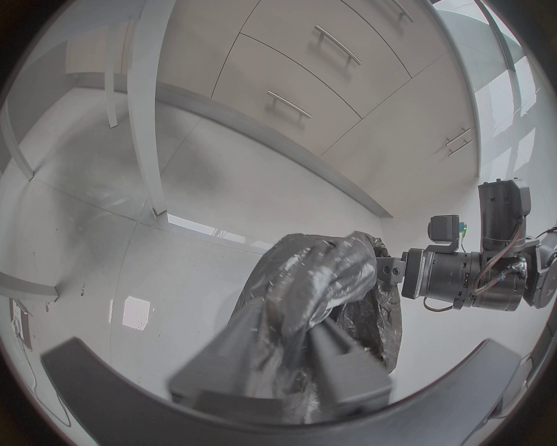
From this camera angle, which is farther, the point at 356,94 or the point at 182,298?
the point at 356,94

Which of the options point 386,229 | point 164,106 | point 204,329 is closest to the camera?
point 204,329

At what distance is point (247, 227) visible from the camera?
41.4 cm

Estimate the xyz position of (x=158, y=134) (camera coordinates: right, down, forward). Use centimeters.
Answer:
(-37.8, -27.9, 34.8)

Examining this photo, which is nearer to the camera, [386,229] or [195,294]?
[195,294]

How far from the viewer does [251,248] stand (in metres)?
0.40

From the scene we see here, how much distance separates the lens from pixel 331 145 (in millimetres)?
529

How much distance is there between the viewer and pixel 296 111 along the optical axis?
1.379 ft

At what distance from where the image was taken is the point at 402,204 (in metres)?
0.81

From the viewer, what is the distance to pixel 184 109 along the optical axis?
1.425ft

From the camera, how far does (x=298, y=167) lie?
0.67 m

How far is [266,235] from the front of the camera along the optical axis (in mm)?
437

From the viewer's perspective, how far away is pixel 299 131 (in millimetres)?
489

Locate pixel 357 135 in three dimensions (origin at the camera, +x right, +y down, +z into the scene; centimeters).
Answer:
(29.1, -32.4, 46.9)

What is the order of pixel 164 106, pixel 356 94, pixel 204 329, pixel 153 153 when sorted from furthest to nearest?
pixel 164 106 → pixel 356 94 → pixel 204 329 → pixel 153 153

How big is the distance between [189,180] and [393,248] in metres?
1.20

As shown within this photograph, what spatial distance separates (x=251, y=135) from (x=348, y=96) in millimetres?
392

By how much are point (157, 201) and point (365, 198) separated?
3.388 ft

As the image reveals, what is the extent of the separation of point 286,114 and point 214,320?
2.022 ft

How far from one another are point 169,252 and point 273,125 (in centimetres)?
50.2

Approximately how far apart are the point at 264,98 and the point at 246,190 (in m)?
0.30

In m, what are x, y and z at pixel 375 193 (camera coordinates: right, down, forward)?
(0.541, -0.165, 0.748)
